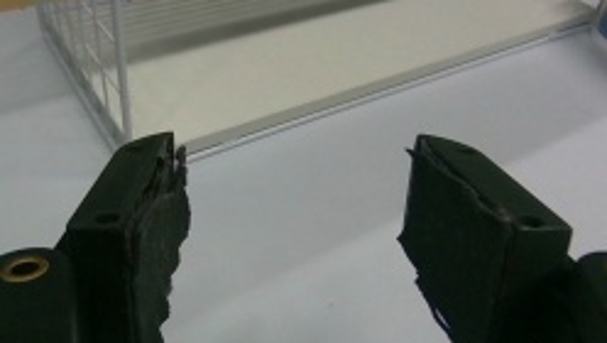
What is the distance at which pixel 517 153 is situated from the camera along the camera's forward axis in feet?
1.054

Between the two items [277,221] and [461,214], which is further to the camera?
[277,221]

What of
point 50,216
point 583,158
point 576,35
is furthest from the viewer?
point 576,35

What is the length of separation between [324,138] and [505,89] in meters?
0.143

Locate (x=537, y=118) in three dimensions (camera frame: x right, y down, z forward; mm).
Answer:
(146, -33, 351)

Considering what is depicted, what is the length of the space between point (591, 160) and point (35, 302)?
33.1 centimetres

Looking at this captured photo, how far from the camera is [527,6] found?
1.432 feet

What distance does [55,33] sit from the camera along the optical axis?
0.331m

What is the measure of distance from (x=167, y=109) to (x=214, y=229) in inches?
3.11

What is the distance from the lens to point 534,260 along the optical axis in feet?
0.261

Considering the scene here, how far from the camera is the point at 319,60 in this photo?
340mm

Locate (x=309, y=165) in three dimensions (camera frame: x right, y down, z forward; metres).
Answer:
(0.002, -0.003, 0.288)

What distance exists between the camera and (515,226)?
7.8 cm

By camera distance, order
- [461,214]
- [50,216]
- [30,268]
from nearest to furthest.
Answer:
[30,268], [461,214], [50,216]

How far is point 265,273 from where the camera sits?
0.232 metres

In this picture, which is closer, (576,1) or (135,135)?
(135,135)

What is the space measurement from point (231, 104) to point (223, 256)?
0.096 meters

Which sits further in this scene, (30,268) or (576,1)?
(576,1)

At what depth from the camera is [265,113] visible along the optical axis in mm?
293

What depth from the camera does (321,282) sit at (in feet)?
0.767

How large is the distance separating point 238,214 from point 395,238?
0.247 feet

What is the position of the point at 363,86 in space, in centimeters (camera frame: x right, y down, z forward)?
(3.5, -5.2, 32.8)

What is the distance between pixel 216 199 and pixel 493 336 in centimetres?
18.9
